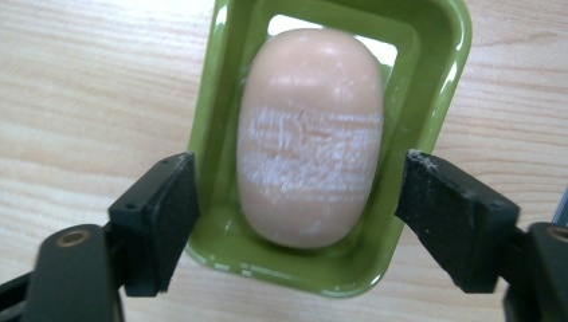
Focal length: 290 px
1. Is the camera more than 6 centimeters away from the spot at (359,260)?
yes
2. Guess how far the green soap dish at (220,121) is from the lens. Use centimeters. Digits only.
12.4
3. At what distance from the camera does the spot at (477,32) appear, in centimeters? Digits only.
13.5
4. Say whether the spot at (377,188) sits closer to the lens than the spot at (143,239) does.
no
